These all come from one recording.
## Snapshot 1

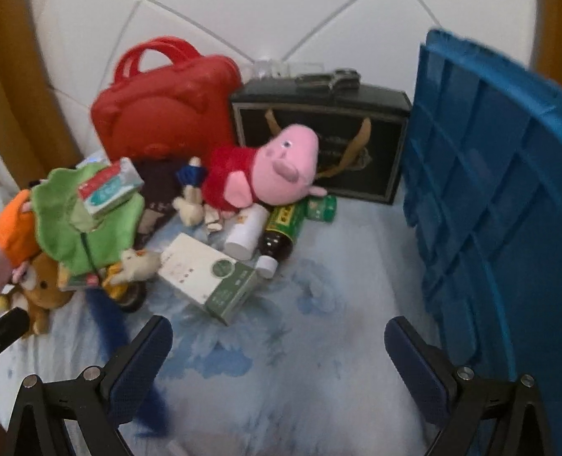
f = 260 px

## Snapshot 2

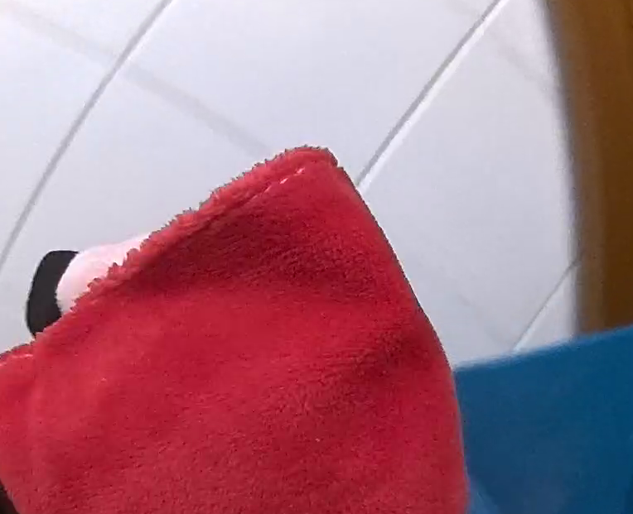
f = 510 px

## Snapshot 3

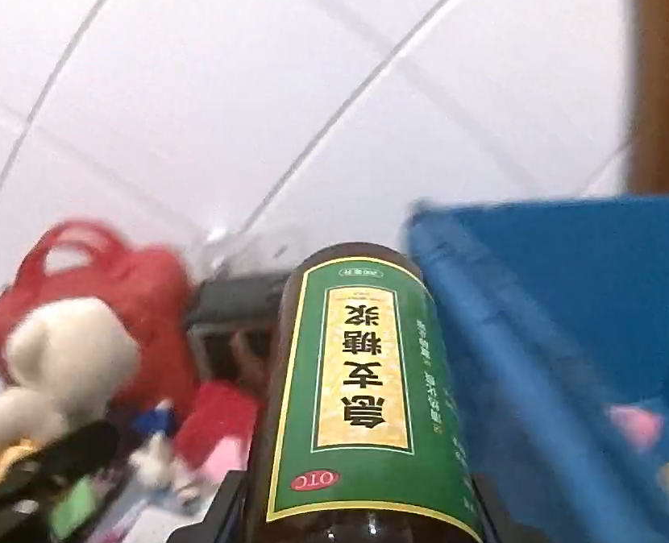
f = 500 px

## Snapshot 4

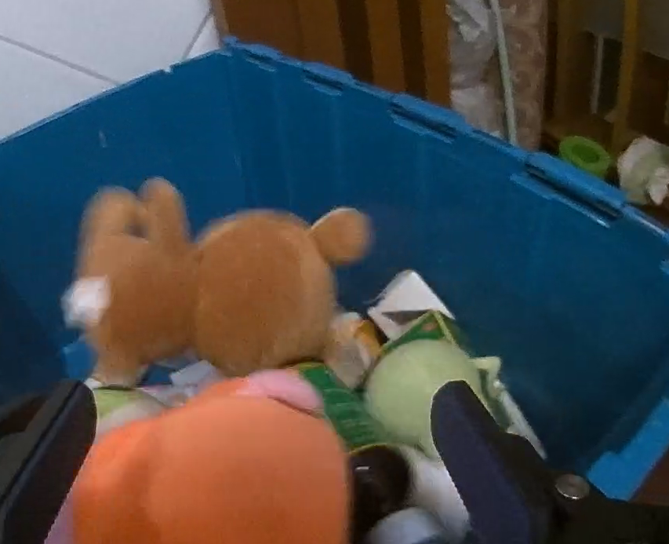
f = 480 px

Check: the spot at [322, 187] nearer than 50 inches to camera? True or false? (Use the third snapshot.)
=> true
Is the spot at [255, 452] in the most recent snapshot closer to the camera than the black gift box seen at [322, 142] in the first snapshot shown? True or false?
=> true
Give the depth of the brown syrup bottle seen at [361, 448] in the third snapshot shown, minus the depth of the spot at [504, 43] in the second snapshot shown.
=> -28.1 inches
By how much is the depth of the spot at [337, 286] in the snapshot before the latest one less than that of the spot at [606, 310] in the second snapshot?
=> 26.0 inches
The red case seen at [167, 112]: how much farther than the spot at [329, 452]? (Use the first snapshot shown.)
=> 7.2 inches
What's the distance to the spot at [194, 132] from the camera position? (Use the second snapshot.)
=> 29.2 inches
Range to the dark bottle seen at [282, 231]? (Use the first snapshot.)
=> 13.0 inches
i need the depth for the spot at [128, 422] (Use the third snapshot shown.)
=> 21.1 inches
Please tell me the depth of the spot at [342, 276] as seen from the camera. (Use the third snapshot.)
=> 5.3 inches
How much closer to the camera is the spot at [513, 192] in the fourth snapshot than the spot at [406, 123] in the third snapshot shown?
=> 19.2 inches
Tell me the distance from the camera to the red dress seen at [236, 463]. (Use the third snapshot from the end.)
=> 2.7 inches
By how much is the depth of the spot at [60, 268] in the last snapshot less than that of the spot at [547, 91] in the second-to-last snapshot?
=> 8.6 inches
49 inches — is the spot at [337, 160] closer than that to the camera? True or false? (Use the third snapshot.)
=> true
